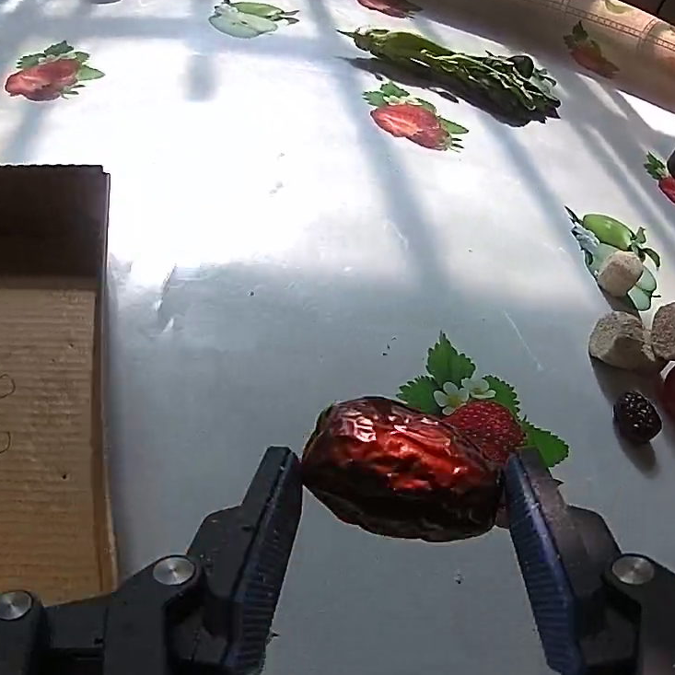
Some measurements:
the date near column 401, row 471 aperture needed:
2.8 cm.
3D distance between the round table near column 313, row 244 and the date near column 401, row 471:
18.7 cm.
the date near column 401, row 471 measured length:
4.3 cm.
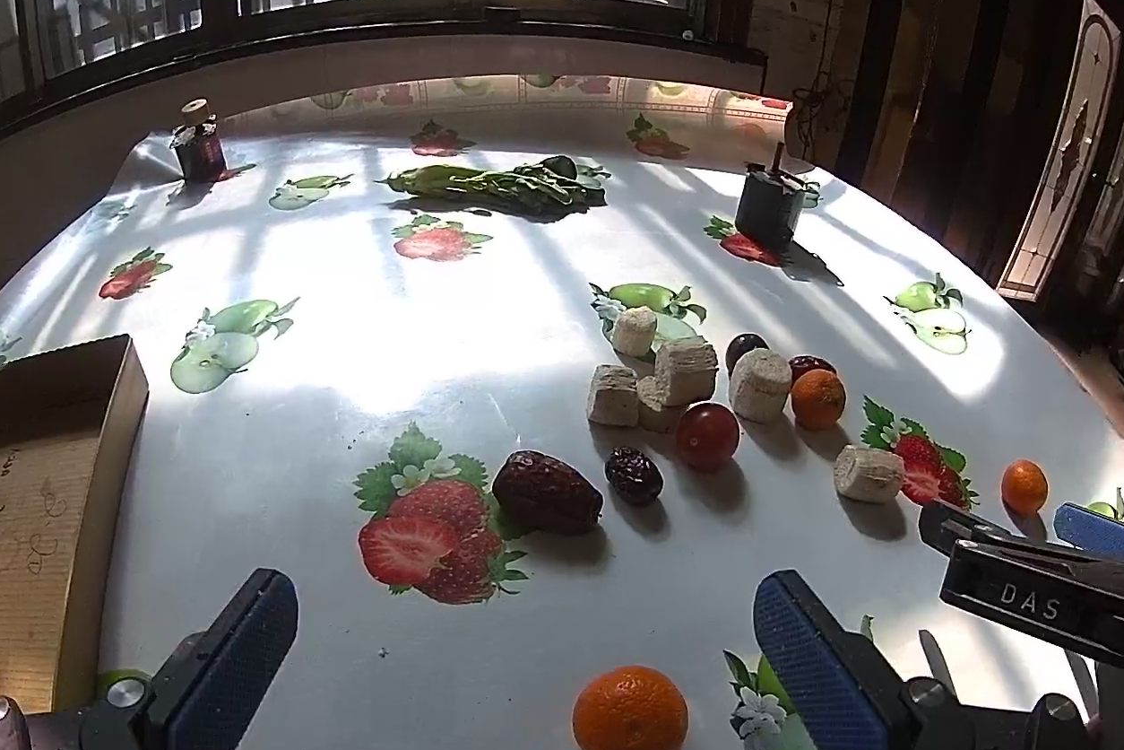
the large date near column 548, row 491 aperture needed:
4.3 cm.
3D distance between the small date near column 633, row 473 and the small orange near column 630, row 719:
10.9 cm.
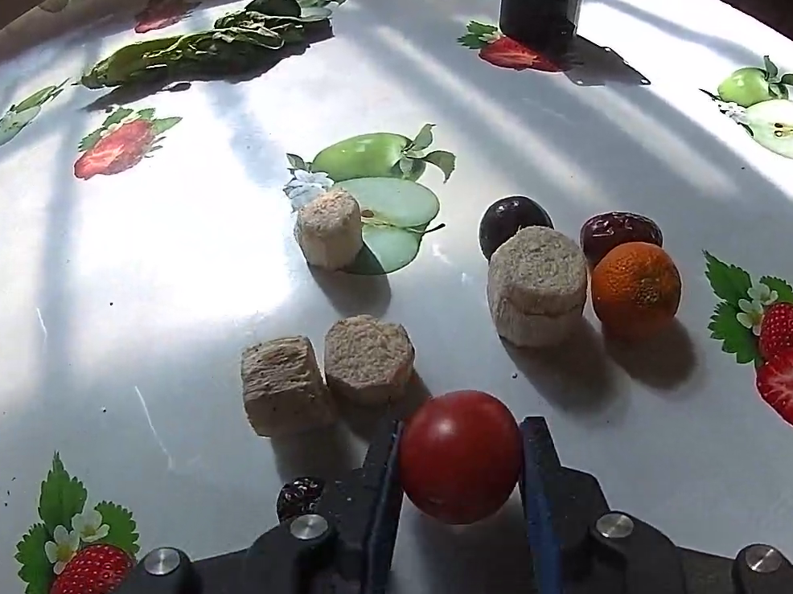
the round red tomato near column 461, row 466 aperture needed:
2.7 cm.
3D distance between the round red tomato near column 461, row 466 and the cork-like cylinders near column 371, row 359:
5.2 cm.
